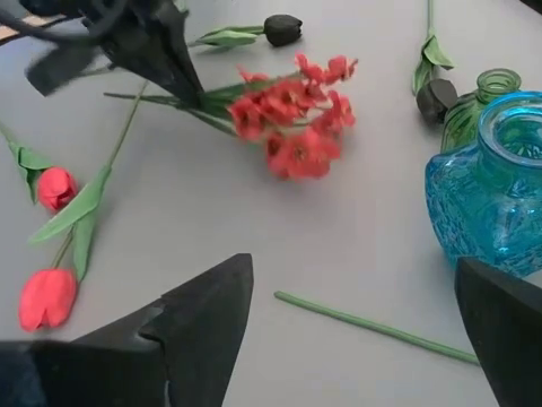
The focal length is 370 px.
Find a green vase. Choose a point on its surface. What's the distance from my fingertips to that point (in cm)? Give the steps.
Where the fingertips would meet: pixel (359, 267), depth ~ 10.9 cm
Green vase: pixel (498, 80), depth ~ 24.0 cm
Forward = object depth - fingertip depth = 24.0 - 10.9 = 13.1 cm
Right of the fingertips ~ 10.5 cm
Down from the fingertips ~ -10.0 cm
Distance = sqrt(forward**2 + right**2 + down**2) = sqrt(13.1**2 + 10.5**2 + (-10.0)**2) = 19.5 cm
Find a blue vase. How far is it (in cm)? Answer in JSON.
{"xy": [518, 205], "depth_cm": 16.4}
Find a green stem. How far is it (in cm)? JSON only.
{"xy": [438, 348], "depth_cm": 23.2}
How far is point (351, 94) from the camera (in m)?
0.380
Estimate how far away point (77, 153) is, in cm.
40.8
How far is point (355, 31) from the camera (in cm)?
44.3
